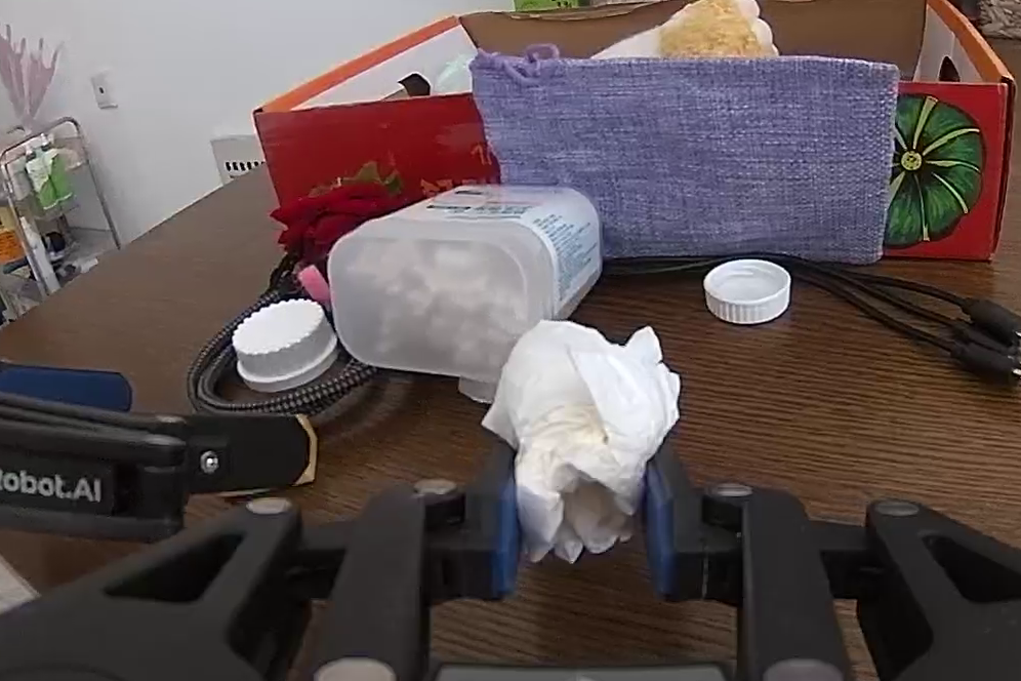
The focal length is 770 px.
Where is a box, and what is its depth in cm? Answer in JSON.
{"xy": [351, 124], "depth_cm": 32.1}
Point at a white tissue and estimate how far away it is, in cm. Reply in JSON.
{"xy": [583, 406], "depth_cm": 13.2}
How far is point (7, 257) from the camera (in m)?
1.533
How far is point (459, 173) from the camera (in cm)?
31.7
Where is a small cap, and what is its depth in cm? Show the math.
Location: (743, 291)
Edge pixels: (704, 292), (790, 292)
Size in pixels = 790 - 704 = 86 px
Real size ≈ 3.0 cm
Depth = focal length · real size / size in pixels = 770 · 3.0 / 86 = 26.9 cm
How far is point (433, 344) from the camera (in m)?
0.220
